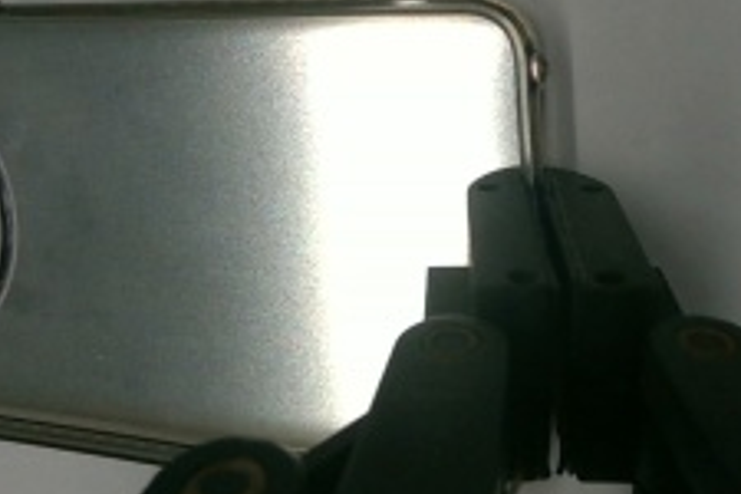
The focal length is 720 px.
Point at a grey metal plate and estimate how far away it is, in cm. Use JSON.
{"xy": [245, 146], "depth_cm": 11.4}
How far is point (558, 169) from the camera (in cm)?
10.0
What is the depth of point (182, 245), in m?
0.124
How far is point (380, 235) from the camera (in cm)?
10.8
